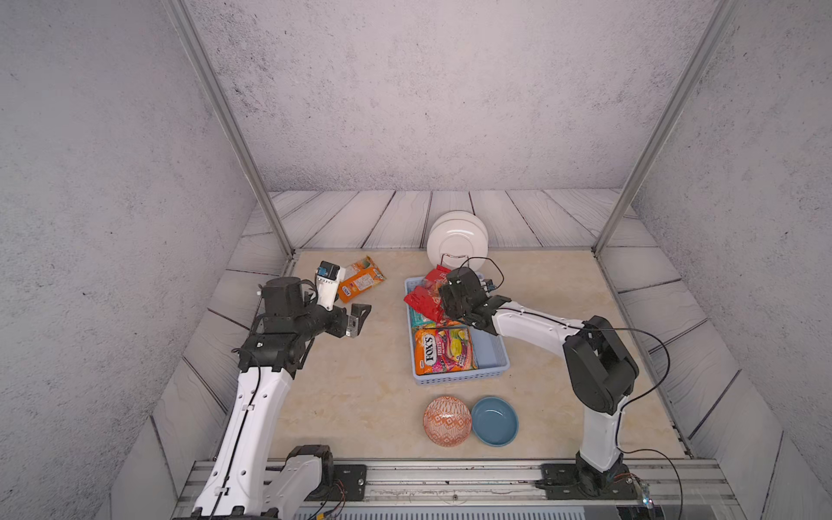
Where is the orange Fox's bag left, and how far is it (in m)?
(437, 350), 0.896 m
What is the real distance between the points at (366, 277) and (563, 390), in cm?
69.4
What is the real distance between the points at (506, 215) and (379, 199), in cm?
44.2
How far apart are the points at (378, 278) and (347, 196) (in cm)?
29.2
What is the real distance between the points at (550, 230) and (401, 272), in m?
0.57
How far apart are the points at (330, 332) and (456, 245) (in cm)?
52.2
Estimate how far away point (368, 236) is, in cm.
122.9
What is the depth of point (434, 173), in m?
1.03
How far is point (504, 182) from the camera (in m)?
1.05
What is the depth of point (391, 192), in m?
1.08
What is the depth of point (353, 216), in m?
1.15
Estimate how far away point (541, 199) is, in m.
1.10
